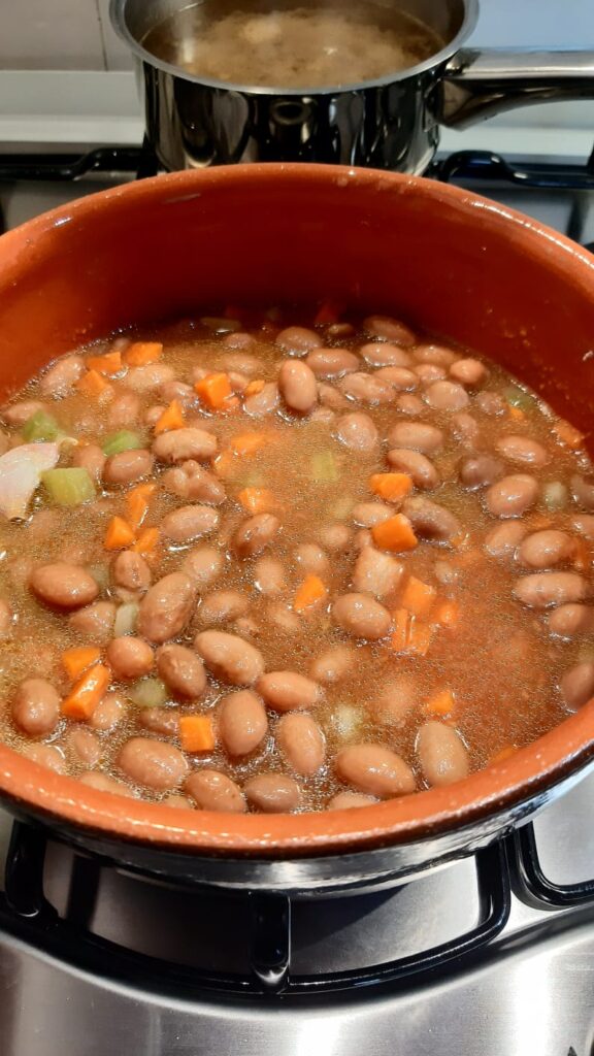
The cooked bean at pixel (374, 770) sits 35 centimetres from the camera.
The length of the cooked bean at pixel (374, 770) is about 2 centimetres.
